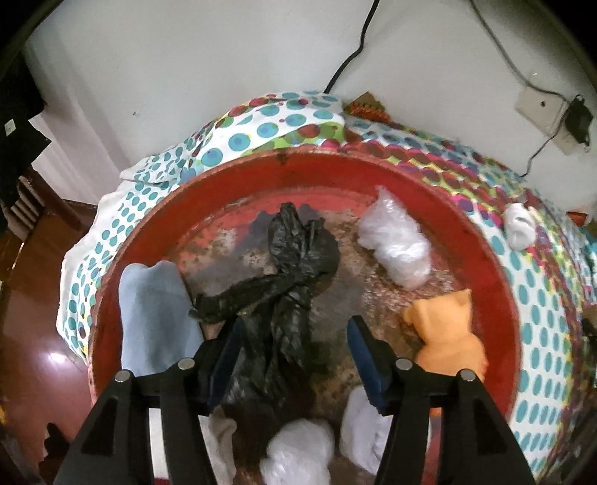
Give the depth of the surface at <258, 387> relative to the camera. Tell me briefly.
11.5 cm.

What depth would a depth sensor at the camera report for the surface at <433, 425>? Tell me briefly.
About 11.1 cm from the camera.

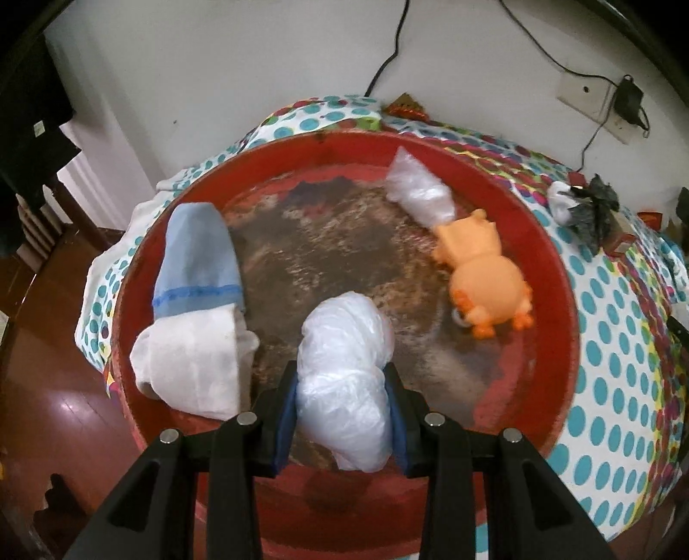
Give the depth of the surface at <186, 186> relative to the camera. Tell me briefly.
47.2 cm.

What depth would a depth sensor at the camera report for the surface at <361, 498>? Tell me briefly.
About 11.2 cm from the camera.

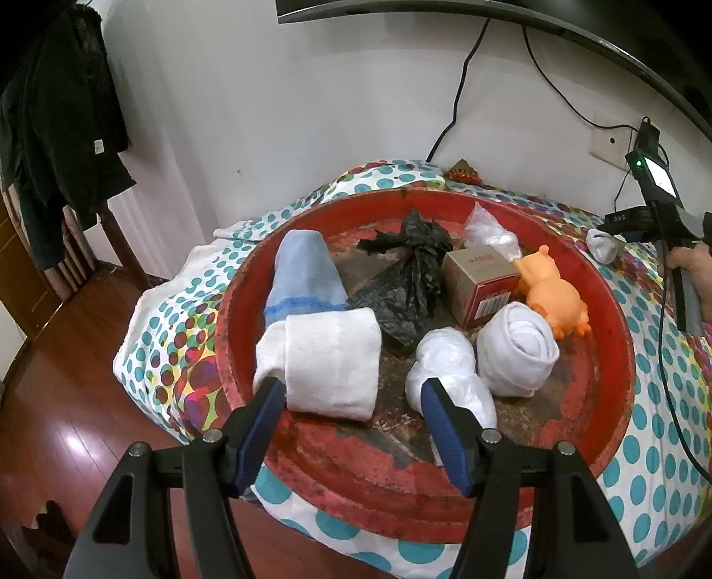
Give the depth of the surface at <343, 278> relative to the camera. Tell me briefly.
24.2 cm.

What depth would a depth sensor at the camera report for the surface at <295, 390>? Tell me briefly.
About 13.1 cm from the camera.

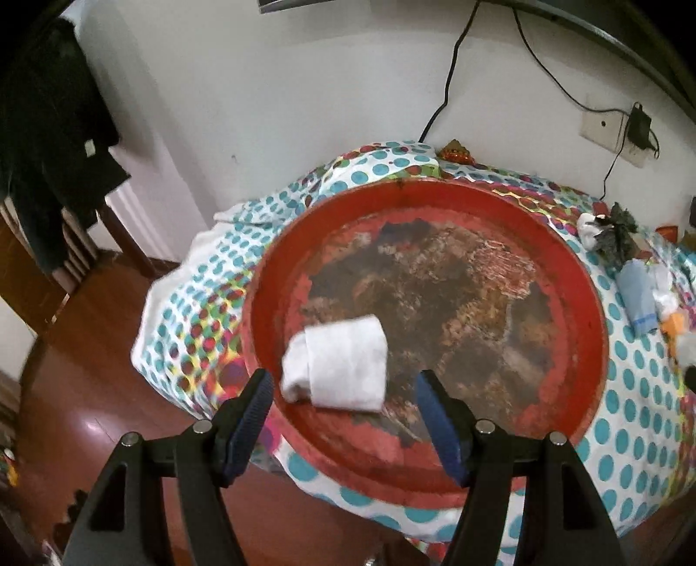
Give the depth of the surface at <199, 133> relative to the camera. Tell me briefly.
50.7 cm.

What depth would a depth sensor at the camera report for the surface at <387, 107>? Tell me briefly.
About 37.1 cm from the camera.

